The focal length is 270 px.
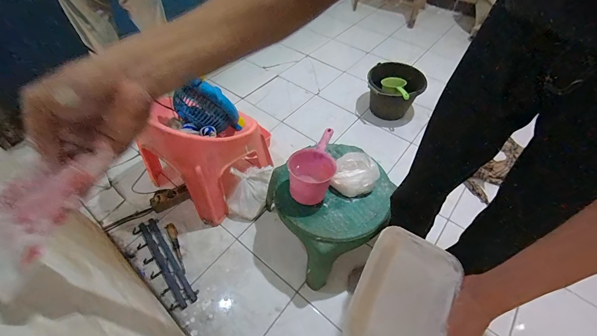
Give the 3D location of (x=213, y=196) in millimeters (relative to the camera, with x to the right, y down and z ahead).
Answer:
(-320, 109, 1029)

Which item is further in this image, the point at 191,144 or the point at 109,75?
the point at 191,144

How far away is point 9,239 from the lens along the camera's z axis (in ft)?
0.742

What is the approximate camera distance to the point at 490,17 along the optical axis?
458mm

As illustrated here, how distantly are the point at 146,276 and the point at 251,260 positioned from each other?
0.360 metres

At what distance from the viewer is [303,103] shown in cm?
148.4

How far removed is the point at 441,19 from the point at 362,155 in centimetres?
173.5

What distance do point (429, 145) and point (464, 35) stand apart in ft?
5.969

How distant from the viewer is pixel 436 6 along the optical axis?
203.9 cm

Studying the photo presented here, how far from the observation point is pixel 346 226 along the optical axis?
2.633 feet

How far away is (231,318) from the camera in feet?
2.868

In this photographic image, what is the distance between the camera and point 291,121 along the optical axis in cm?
141.0

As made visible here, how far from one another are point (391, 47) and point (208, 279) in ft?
5.974

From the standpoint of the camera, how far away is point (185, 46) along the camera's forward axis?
0.258 m

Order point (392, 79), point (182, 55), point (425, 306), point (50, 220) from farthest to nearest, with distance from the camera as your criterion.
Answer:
point (392, 79), point (425, 306), point (182, 55), point (50, 220)

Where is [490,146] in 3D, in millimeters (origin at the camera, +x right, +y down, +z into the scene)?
(394, -44, 562)

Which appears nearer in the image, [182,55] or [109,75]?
[109,75]

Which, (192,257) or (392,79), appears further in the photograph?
(392,79)

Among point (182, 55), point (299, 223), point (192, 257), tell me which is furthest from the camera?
point (192, 257)

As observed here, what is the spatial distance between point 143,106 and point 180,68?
0.167 feet

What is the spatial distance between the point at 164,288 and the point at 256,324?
0.336m

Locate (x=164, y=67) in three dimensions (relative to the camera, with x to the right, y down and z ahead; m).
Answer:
(-0.123, -0.093, 0.252)

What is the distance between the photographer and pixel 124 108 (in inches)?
9.25
